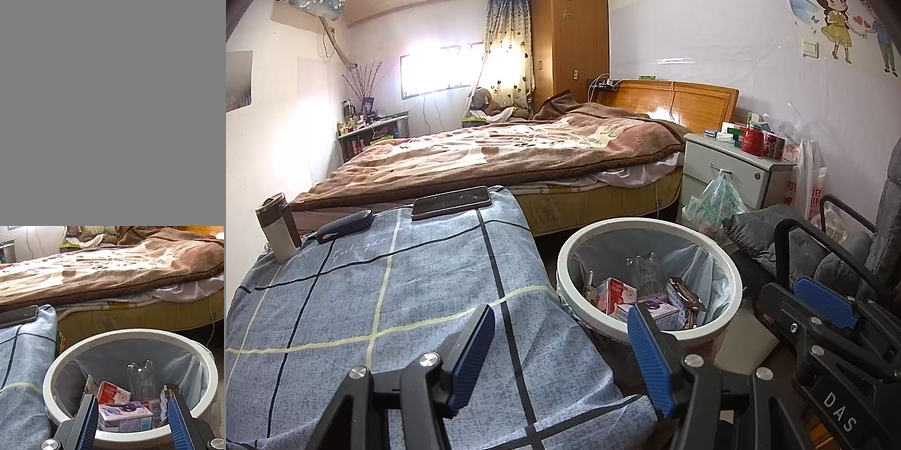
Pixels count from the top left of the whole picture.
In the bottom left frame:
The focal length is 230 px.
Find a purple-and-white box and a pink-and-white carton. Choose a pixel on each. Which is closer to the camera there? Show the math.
Purple-and-white box: pixel (125, 416), depth ≈ 29.0 cm
Pink-and-white carton: pixel (113, 392), depth ≈ 36.7 cm
Depths: 29.0 < 36.7
Closer to the camera: purple-and-white box
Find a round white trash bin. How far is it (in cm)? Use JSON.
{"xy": [131, 435], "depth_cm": 21.6}
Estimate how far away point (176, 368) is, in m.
0.381
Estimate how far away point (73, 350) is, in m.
0.370
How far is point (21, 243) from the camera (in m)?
2.547
